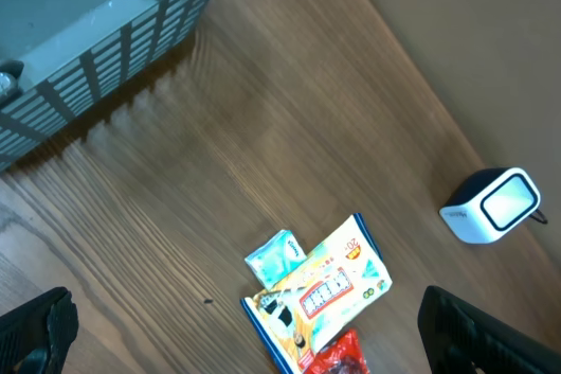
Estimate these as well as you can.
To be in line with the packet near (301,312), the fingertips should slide 0.07 m right.
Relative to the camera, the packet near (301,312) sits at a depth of 0.49 m.
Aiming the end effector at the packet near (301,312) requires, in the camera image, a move down.
